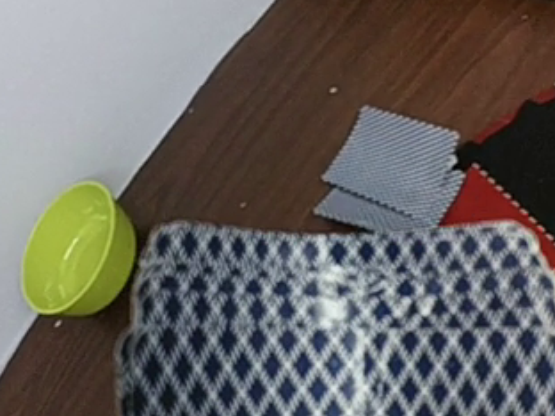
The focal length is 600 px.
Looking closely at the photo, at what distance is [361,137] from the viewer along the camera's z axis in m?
0.410

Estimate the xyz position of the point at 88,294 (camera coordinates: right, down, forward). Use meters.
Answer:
(-0.140, 0.063, 0.424)

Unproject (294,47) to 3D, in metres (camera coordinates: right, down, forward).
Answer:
(0.013, -0.137, 0.498)

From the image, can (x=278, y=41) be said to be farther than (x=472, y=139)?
Yes

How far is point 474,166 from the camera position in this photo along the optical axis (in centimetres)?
35.7

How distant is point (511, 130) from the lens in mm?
353

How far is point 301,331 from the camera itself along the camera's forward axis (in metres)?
0.062

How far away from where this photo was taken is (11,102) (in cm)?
44.8

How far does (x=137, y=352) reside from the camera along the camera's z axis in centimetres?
6.4

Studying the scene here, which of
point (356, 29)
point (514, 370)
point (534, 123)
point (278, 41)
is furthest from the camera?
point (278, 41)

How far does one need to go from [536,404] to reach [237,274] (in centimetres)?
3.6

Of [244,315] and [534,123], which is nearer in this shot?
[244,315]

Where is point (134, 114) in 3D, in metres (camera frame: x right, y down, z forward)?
(-0.127, -0.081, 0.516)

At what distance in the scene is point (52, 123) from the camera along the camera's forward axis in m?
0.476

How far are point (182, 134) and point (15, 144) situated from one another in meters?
0.146

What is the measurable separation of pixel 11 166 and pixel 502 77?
389 mm

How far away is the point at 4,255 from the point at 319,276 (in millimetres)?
498

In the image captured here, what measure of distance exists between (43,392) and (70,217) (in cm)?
15.2

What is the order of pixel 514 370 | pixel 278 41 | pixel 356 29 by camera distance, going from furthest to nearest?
pixel 278 41, pixel 356 29, pixel 514 370

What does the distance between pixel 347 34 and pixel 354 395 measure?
44.3cm

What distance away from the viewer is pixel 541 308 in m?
0.061

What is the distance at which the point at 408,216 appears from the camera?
36.1cm

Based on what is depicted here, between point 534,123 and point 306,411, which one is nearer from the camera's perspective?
point 306,411
